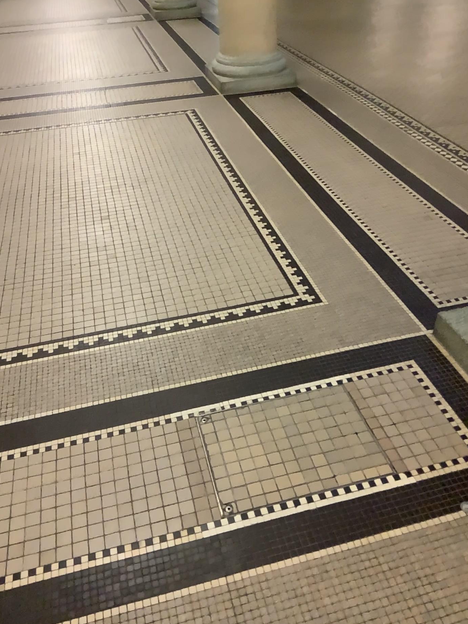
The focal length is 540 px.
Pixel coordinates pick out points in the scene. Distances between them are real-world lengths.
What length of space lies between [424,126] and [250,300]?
2540 millimetres

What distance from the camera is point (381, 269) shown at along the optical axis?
2565mm

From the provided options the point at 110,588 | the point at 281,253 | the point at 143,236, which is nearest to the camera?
the point at 110,588

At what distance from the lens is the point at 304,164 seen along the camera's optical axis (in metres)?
3.57

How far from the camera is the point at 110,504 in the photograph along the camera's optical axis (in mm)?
1622

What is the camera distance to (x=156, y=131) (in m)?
4.21

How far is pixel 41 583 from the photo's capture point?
1.44 metres

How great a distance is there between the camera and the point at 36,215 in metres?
3.16

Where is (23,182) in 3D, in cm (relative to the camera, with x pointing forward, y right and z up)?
(354, -139, 85)

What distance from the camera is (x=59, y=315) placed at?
238 cm

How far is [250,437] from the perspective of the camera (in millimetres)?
1806

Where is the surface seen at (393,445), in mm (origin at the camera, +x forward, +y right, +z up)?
(1749, 513, -429)

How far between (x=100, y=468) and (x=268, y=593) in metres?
0.65

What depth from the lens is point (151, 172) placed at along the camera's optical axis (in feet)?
11.8

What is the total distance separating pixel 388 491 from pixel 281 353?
0.68m

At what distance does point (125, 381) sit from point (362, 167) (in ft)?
7.49

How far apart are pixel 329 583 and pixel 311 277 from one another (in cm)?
142

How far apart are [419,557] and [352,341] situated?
889 mm

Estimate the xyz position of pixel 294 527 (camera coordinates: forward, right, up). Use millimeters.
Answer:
(1542, 170, -608)

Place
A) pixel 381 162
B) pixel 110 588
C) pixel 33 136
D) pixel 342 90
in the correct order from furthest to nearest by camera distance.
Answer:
pixel 342 90
pixel 33 136
pixel 381 162
pixel 110 588

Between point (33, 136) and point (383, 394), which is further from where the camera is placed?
point (33, 136)

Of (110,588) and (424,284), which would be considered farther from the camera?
(424,284)

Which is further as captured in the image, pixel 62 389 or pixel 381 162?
pixel 381 162
